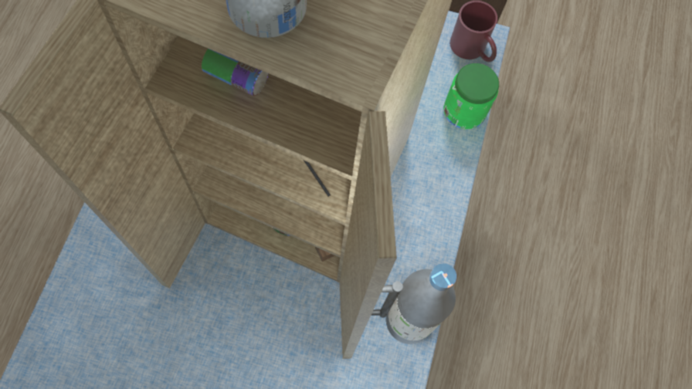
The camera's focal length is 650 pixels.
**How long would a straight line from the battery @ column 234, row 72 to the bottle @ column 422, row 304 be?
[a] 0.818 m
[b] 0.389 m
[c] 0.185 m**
b

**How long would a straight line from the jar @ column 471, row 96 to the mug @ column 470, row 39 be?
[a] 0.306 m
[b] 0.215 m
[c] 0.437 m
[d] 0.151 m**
d

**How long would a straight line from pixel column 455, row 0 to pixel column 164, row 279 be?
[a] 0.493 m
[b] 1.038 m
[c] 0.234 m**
b

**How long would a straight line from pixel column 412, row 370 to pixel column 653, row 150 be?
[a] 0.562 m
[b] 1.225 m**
b

